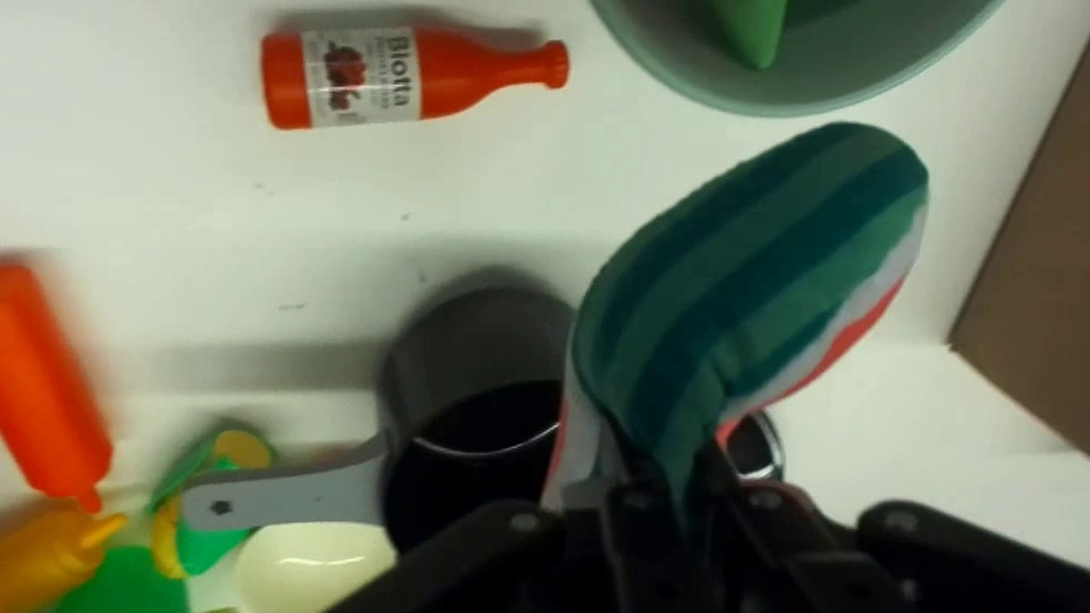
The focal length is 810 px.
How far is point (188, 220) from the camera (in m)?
0.319
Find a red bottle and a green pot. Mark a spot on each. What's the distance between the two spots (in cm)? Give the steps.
Red bottle: at (464, 71), depth ≈ 28.6 cm
Green pot: at (801, 80), depth ≈ 26.4 cm
Offset across the image ≈ 11.1 cm
Depth offset = 28.6 − 26.4 = 2.2 cm
Straight-line distance = √(offset across the image² + depth offset²) = √(11.1² + 2.2²) = 11.3 cm
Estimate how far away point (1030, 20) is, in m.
0.352
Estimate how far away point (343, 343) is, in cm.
35.9
